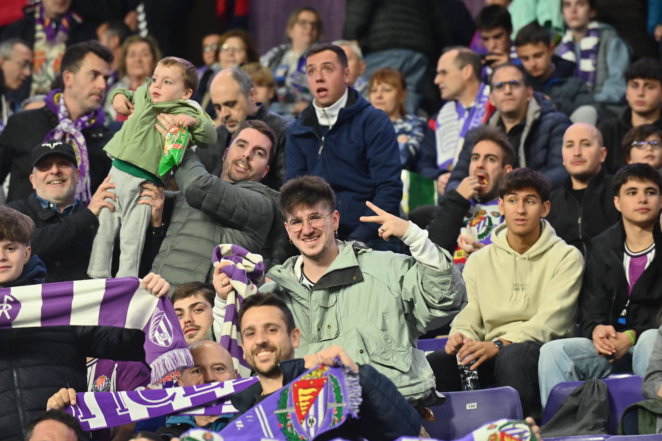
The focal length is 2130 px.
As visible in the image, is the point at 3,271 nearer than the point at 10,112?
Yes

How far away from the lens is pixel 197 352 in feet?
34.9

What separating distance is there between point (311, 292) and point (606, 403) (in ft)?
5.33

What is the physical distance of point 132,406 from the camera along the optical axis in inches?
397

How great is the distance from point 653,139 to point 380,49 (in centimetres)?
671

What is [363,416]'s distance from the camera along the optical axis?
877cm

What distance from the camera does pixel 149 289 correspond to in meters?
10.5

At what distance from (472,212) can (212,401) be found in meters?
4.58

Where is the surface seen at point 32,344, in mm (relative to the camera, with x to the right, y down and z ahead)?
(-1440, 599, 10281)

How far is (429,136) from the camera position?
1770cm

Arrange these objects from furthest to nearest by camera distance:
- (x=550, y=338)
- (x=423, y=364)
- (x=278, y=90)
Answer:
(x=278, y=90), (x=550, y=338), (x=423, y=364)

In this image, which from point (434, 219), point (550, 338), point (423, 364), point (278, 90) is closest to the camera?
point (423, 364)

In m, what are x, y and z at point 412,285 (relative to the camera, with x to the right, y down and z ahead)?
(0.37, 0.30, 9.73)

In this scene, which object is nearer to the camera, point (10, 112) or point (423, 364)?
point (423, 364)

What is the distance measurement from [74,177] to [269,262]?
135 centimetres

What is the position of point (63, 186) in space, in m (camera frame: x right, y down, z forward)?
(-1.62, -0.20, 12.94)

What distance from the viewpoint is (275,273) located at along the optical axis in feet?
32.9

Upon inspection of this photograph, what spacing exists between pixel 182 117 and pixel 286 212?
182 centimetres

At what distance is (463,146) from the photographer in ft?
52.7

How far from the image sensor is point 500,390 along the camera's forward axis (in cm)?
1015

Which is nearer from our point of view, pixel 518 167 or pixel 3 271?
pixel 3 271

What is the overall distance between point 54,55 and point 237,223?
10754 mm

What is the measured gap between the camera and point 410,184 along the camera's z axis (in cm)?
1631
